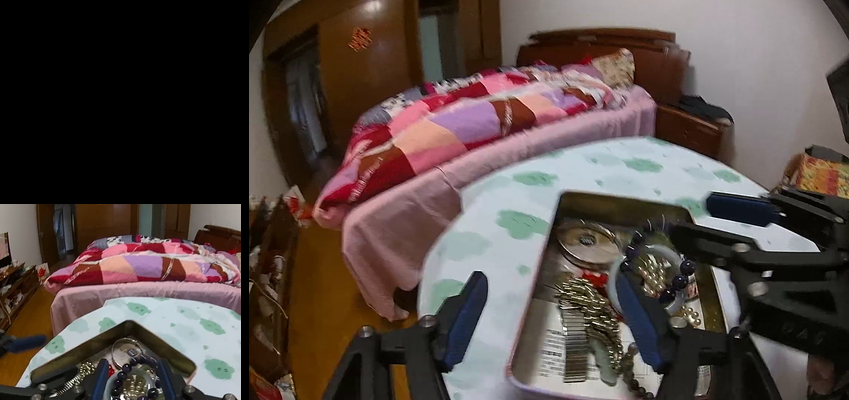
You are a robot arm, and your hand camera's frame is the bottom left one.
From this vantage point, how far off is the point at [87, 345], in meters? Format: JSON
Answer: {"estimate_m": 0.210}
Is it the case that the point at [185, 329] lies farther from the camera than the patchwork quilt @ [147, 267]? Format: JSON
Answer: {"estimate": false}
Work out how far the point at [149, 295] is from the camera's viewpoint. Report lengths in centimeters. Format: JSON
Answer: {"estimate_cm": 84.2}
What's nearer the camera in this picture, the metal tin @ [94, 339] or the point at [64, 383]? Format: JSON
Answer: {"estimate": "point at [64, 383]"}
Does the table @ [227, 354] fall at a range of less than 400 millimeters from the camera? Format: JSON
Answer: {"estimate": true}
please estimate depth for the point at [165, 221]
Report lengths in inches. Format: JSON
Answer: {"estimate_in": 108.7}
